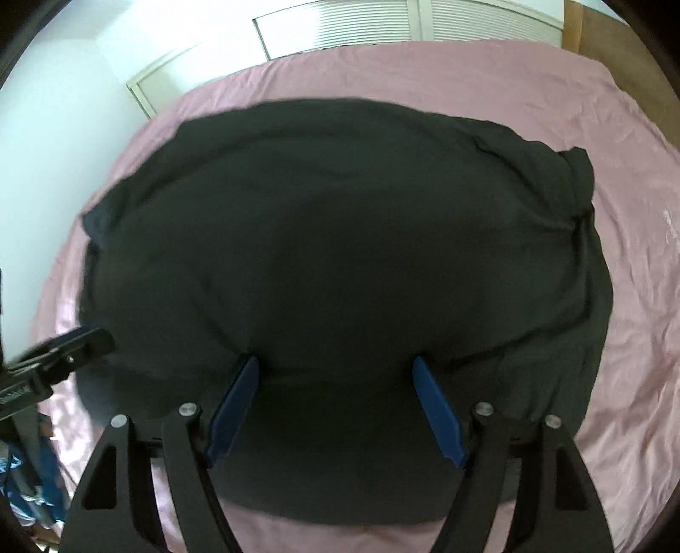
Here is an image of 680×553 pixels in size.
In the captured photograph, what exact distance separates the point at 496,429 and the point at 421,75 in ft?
2.060

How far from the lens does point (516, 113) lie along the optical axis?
0.327 m

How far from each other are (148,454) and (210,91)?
38.43 inches

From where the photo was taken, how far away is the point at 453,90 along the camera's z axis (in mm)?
378

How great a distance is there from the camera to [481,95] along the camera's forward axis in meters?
0.359

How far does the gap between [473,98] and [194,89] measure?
0.961m

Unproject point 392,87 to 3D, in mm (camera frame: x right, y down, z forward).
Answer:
(109, -401, 413)

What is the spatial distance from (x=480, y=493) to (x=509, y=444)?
20 mm

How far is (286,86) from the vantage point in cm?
50.2

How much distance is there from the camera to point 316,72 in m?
0.507

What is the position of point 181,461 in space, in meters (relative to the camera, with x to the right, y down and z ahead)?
(-0.041, 0.046, 0.049)

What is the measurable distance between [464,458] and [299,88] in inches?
26.58

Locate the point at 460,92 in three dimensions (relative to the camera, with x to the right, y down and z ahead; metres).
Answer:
(0.242, -0.384, 0.373)

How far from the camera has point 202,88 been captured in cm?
66.3

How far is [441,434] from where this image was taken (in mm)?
77

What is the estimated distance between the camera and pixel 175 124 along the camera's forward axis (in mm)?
566

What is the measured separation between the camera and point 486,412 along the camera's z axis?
70 mm

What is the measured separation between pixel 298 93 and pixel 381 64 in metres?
0.222
